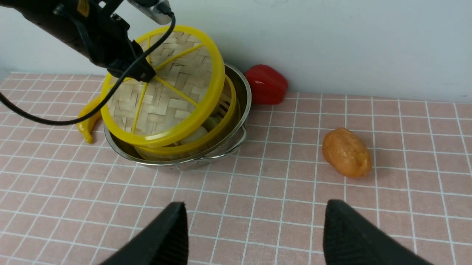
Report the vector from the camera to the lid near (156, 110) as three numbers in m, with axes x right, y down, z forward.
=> (-0.136, -0.043, 0.525)
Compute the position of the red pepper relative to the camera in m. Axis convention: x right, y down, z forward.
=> (0.048, -0.110, 0.654)
